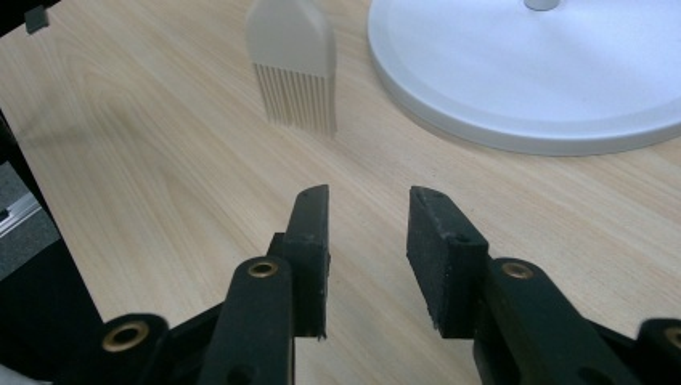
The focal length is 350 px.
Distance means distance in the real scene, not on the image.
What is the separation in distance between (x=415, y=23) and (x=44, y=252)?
37.1 cm

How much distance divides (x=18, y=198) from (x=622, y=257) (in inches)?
65.86

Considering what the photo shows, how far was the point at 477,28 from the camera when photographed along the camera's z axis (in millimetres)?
206

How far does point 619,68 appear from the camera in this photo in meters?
0.173

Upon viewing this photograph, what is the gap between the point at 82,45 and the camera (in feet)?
1.017

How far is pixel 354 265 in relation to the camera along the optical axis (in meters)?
0.162

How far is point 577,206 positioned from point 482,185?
0.041 m

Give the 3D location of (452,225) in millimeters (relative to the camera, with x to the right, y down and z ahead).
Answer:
(26, 8, 80)

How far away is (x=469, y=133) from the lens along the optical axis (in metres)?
0.177

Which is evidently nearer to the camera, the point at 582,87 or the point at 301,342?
the point at 301,342

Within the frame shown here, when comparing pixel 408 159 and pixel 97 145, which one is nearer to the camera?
pixel 408 159

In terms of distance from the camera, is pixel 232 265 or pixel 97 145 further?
pixel 97 145

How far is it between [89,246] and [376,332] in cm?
16.9

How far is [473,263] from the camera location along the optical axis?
0.243ft

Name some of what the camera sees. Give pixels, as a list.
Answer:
- bristles (293, 97)

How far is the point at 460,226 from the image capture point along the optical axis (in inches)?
3.14

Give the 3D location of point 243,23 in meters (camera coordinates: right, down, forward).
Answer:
(-0.077, -0.135, 0.276)

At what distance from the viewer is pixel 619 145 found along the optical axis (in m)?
0.158
